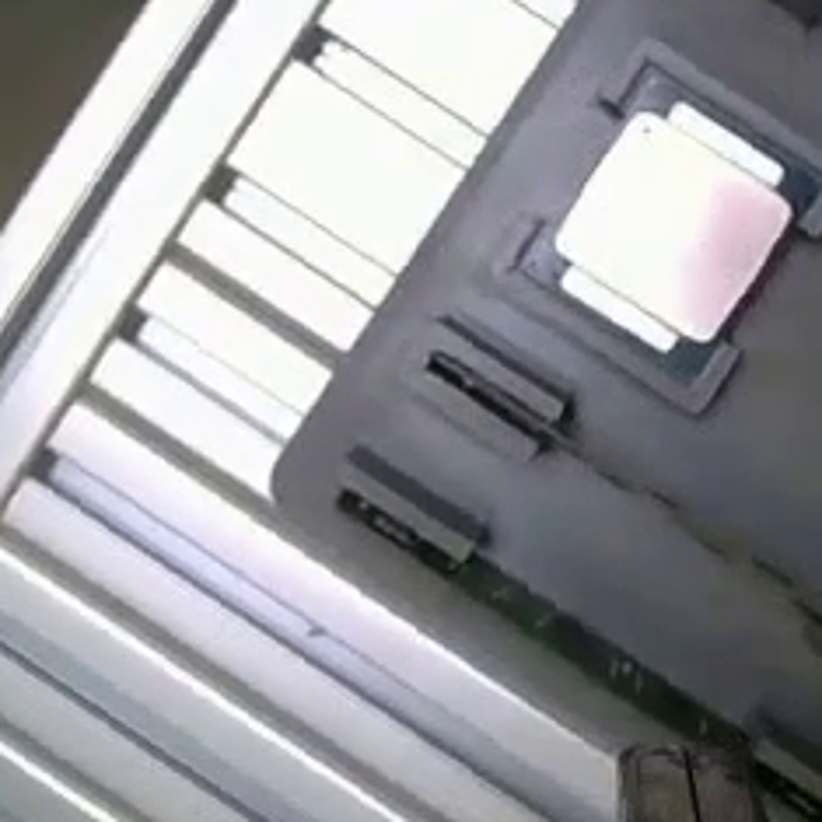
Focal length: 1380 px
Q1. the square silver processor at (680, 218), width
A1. 4.3 cm.

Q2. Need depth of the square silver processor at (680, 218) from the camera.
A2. 30.2 cm.

